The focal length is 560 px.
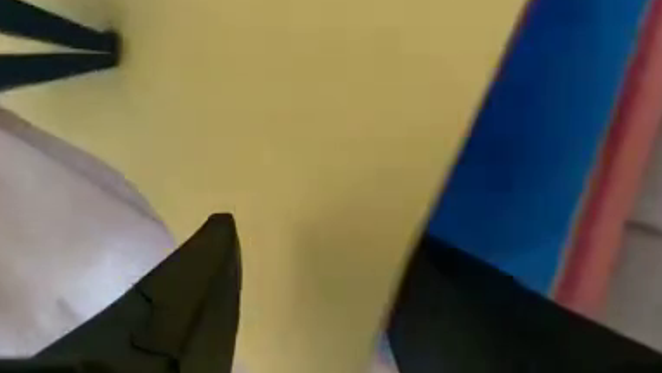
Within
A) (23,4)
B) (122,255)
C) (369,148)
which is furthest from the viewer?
(122,255)

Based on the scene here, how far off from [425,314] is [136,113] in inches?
6.06

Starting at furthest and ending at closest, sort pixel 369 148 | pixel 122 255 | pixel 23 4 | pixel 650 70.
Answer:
pixel 122 255 → pixel 23 4 → pixel 369 148 → pixel 650 70

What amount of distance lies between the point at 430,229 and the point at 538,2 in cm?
5.4

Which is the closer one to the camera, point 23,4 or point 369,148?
point 369,148

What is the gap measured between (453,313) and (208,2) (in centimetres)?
12.9

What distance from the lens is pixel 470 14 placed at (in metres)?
0.12

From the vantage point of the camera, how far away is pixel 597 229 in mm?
114

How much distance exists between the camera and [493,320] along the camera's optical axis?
0.226 feet

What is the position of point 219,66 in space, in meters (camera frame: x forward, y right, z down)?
(0.170, -0.035, -0.037)

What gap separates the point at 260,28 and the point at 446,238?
0.08 metres

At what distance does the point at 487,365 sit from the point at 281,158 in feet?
0.33

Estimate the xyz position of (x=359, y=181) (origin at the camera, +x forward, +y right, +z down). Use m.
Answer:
(0.145, 0.007, -0.002)

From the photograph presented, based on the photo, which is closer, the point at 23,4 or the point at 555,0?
the point at 555,0

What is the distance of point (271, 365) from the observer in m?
0.18

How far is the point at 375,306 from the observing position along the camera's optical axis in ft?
0.48

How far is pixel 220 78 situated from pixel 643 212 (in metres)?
0.12

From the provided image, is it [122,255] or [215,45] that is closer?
[215,45]

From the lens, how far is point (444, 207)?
0.434 ft

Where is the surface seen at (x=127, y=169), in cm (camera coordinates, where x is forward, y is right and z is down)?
(21.6, -8.1, -0.7)

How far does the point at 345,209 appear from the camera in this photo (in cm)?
14.9

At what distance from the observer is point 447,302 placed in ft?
0.26

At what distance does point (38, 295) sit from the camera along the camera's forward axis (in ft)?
0.97
